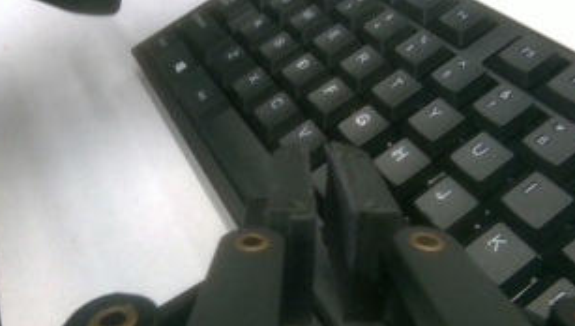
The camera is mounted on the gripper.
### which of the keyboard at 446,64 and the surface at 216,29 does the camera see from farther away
The surface at 216,29.

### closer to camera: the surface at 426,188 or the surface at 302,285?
The surface at 302,285.

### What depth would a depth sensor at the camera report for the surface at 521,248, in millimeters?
108 mm.

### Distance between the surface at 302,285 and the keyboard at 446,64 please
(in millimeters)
106 mm.

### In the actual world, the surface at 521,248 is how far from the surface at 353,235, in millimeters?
62 mm.

